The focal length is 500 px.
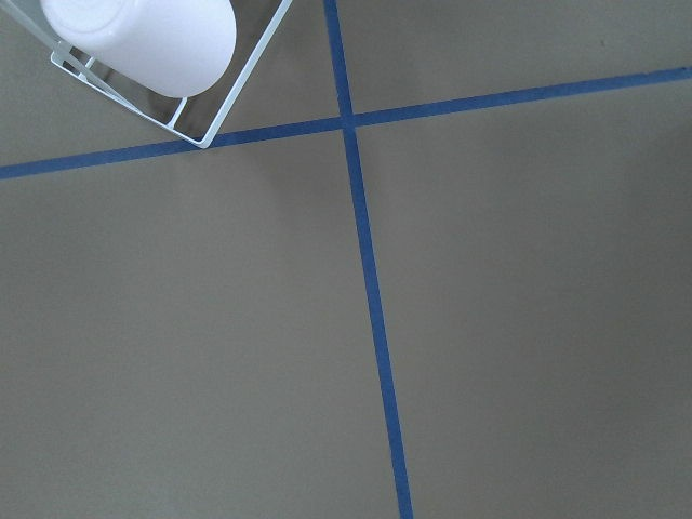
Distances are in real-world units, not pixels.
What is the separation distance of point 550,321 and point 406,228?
0.428 feet

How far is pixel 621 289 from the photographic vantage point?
38.3cm

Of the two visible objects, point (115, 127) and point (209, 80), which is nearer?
point (209, 80)

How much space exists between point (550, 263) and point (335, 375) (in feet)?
0.60

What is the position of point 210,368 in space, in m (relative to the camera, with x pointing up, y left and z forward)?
(-0.080, 0.103, 0.380)

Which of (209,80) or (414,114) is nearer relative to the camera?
(209,80)

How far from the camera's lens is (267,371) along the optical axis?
0.38m

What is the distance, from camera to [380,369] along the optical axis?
0.38 meters

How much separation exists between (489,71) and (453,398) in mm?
252

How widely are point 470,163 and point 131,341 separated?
0.29 metres

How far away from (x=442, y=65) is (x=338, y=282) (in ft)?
0.61

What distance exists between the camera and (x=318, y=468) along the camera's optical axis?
378 mm

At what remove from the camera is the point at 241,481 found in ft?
1.24

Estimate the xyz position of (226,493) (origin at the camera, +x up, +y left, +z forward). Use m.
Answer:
(-0.173, 0.090, 0.377)

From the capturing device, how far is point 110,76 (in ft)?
1.27

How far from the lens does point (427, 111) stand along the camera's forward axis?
387mm

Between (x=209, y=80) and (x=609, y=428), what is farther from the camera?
(x=609, y=428)

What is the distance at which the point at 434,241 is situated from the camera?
0.38m

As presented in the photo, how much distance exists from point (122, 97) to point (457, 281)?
28.1cm

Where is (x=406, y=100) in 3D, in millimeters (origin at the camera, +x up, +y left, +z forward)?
(125, -46, 387)

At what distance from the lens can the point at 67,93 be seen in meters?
0.39
